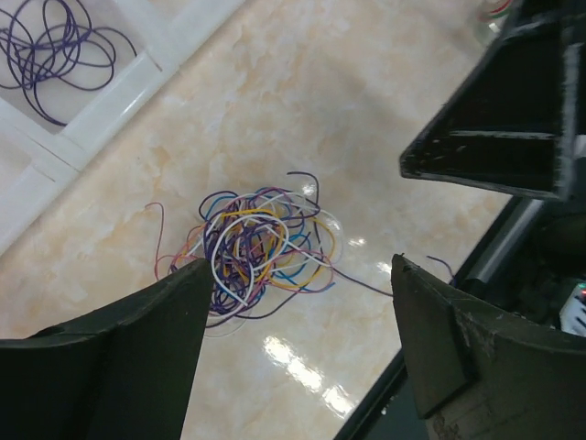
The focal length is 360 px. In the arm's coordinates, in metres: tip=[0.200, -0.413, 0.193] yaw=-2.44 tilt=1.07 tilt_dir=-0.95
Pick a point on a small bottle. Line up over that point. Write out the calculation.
Small bottle: pixel (491, 14)
Going straight down, the gripper lands at: (273, 278)
Offset right in the image ≈ 0.207 m
Offset up in the image ≈ 0.254 m
Image right, in the arm's axes = (cos(yaw), sin(yaw)) = (cos(-2.44), sin(-2.44)) = (-0.764, -0.645)
Image up, in the arm's axes = (-sin(yaw), cos(yaw)) = (0.645, -0.764)
Move = offset right × image right + offset up × image up = 0.207 × (-0.764, -0.645) + 0.254 × (0.645, -0.764) = (0.006, -0.328) m
Target = tip + move = (0.200, -0.413) + (0.006, -0.328) = (0.206, -0.741) m
Distance to move = √(0.006² + (-0.328)²) = 0.328 m
Already lined up (within 0.02 m)? 0.328 ≥ 0.02, so no
